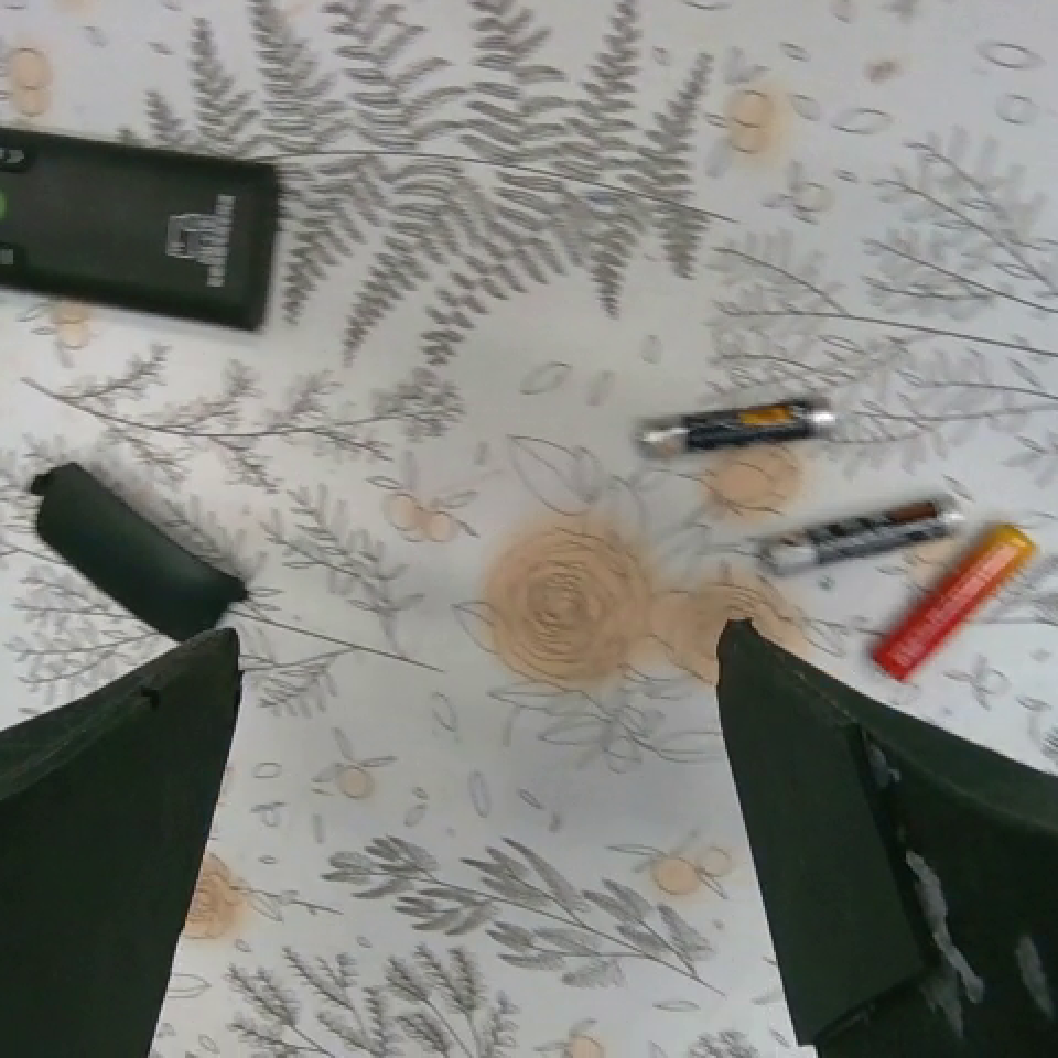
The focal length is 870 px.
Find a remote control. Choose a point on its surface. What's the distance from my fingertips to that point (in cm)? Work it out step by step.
Where the fingertips would meet: at (477, 650), depth ~ 14.9 cm
Remote control: at (164, 232), depth ~ 20.7 cm
Ahead = object depth - fingertip depth = 20.7 - 14.9 = 5.8 cm
Right of the fingertips ~ -7.6 cm
Down from the fingertips ~ -9.3 cm
Straight-line distance = sqrt(ahead**2 + right**2 + down**2) = sqrt(5.8**2 + (-7.6)**2 + (-9.3)**2) = 13.3 cm
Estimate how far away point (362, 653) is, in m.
0.231
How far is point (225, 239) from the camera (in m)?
0.204
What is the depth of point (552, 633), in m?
0.222
